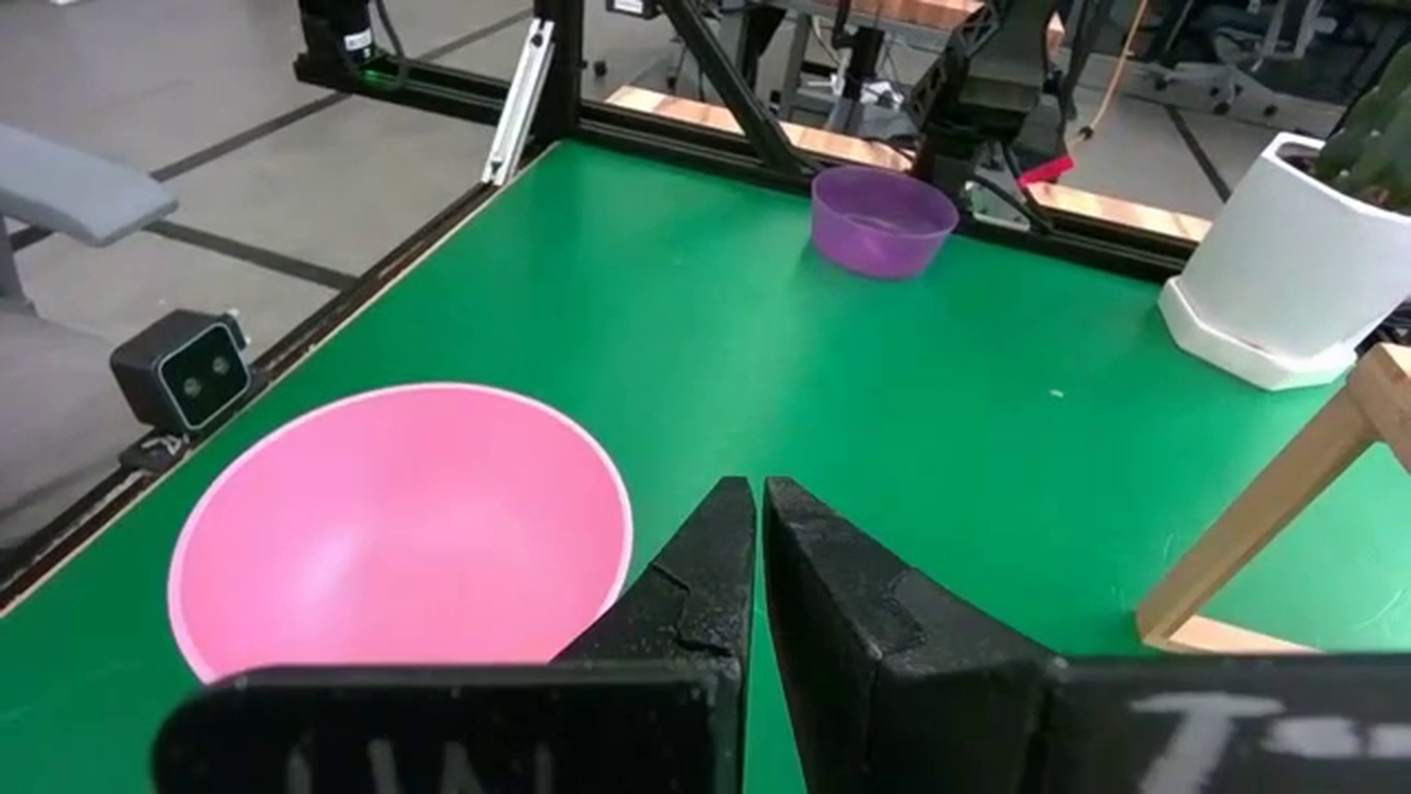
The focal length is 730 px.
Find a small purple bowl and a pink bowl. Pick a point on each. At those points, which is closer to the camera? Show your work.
Small purple bowl: pixel (898, 241), depth ~ 55.2 cm
Pink bowl: pixel (408, 537), depth ~ 31.2 cm
Depths: 31.2 < 55.2
Closer: pink bowl
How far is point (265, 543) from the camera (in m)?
0.266
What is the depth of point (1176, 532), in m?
0.400
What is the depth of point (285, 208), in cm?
236.9
